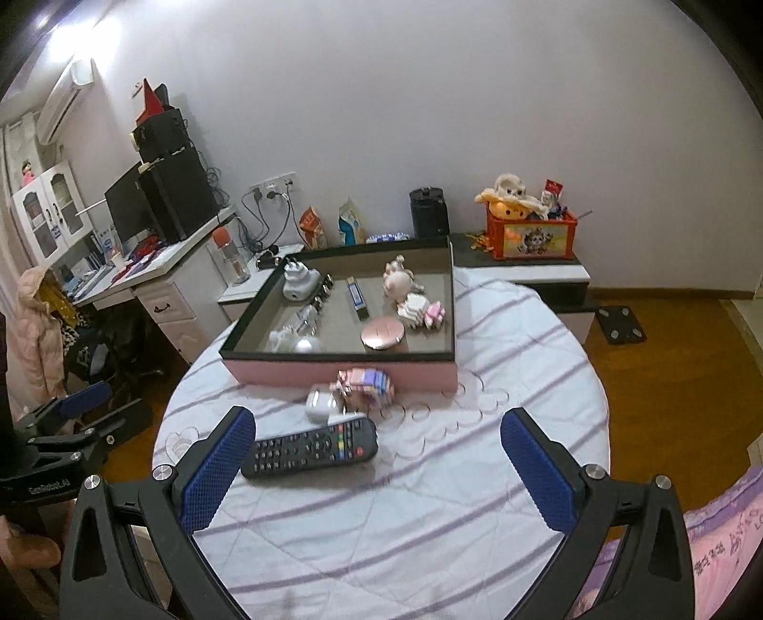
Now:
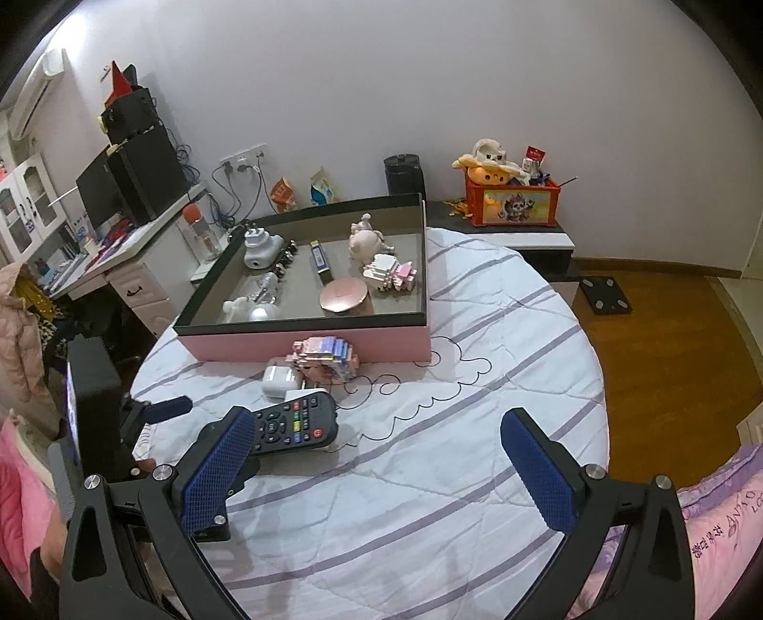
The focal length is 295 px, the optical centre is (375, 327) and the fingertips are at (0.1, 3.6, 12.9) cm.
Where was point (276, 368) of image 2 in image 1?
[319, 395]
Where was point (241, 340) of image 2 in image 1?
[284, 367]
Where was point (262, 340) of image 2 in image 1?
[306, 368]
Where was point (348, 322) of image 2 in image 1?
[386, 357]
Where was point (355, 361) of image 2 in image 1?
[391, 390]
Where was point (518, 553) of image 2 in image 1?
[527, 555]
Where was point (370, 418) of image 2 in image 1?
[403, 440]
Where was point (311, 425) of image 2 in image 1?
[355, 445]
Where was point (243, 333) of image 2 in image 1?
[288, 361]
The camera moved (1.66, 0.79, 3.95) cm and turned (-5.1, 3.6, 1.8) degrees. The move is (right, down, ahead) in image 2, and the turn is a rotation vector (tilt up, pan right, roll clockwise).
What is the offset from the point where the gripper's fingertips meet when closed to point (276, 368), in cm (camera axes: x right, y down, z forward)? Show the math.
In image 1: (319, 395)
Lens distortion: too large to triangulate
Depth ≈ 26.8 cm
Right of the camera ≈ -9.5 cm
Down from the camera ≈ 4.0 cm
Offset = (right, down, depth) - fingertips = (-9.5, 4.0, 26.8) - (0.1, 3.6, 12.9) = (-9.6, 0.4, 13.9) cm
Between the fingers? no
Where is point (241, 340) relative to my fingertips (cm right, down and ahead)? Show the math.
In image 1: (284, 367)
Lens distortion: too large to triangulate
Depth ≈ 27.4 cm
Right of the camera ≈ -13.5 cm
Down from the camera ≈ 1.3 cm
Offset = (right, down, depth) - fingertips = (-13.5, 1.3, 27.4) - (0.1, 3.6, 12.9) = (-13.6, -2.3, 14.5) cm
Between the fingers? no
